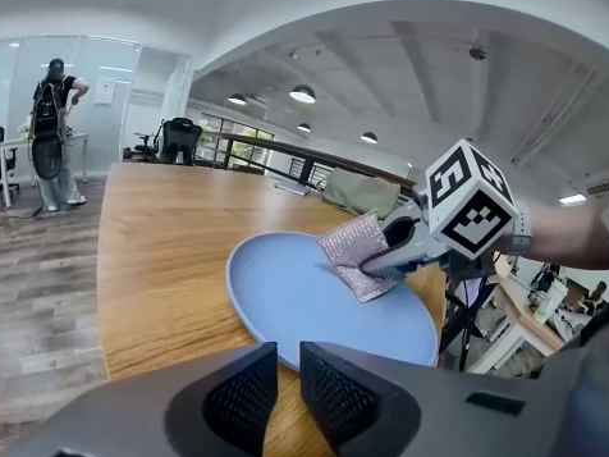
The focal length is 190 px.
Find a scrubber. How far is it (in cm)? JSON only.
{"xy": [352, 255], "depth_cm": 26.3}
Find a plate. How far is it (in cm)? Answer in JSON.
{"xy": [308, 297], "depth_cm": 22.7}
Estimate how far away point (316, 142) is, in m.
6.30
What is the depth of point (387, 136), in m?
5.37
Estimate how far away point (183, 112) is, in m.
2.94
